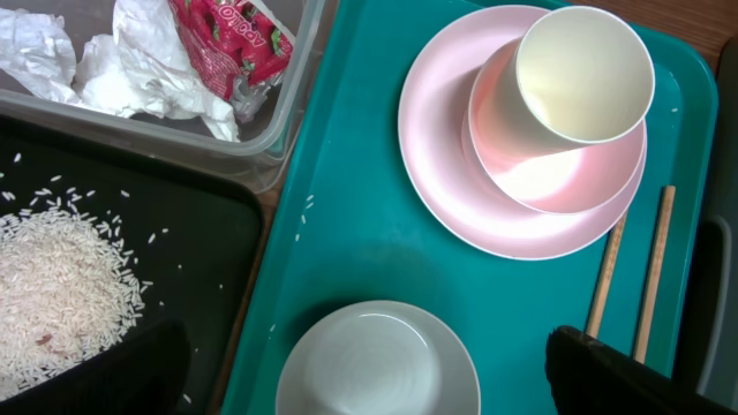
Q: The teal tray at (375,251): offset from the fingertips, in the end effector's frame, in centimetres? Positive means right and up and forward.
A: (+0.4, -7.5, +15.9)
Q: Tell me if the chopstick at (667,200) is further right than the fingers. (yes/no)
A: Yes
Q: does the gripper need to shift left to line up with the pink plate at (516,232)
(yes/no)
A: No
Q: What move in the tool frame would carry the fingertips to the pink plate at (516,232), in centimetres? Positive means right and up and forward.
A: (+10.5, -6.2, +16.5)
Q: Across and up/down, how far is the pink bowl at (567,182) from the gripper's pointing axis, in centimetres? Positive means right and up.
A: (+14.8, -3.3)
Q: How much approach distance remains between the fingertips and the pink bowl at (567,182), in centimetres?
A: 18.9
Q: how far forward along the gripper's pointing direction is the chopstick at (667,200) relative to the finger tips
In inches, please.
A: 7.7
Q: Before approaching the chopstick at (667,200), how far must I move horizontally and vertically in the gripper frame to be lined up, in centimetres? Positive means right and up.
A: (+23.4, -5.0)
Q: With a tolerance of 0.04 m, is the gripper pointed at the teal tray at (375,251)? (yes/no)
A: No
